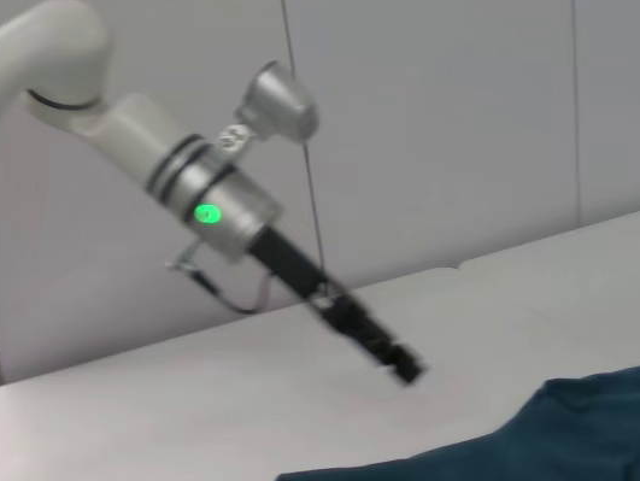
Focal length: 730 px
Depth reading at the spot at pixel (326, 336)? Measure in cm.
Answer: Around 81.1 centimetres.
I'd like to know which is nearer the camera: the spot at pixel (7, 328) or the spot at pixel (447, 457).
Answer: The closer one is the spot at pixel (447, 457).
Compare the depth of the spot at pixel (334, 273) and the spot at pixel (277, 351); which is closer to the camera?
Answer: Should be the spot at pixel (277, 351).
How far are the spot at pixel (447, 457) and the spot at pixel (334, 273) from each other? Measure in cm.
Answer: About 38.1 centimetres apart.
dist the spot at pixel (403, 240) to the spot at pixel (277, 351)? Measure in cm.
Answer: Best guess: 23.8 centimetres.
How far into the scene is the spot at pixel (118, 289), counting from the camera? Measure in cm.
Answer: 84.4 centimetres, roughly.
